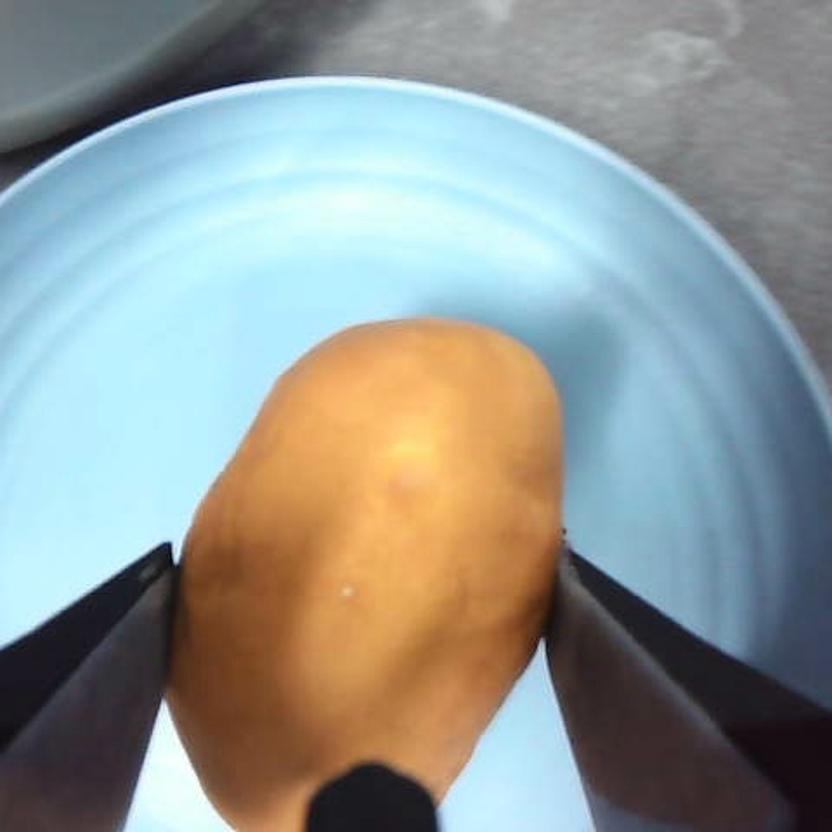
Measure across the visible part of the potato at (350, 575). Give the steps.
Real span: about 5.4 cm
Endpoints: (182, 556), (549, 598)
Apparent span = sqrt((549 - 182)^2 + (598 - 556)^2) = 369 px
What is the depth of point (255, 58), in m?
0.19
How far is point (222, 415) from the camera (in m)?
0.17
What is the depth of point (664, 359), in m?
0.16
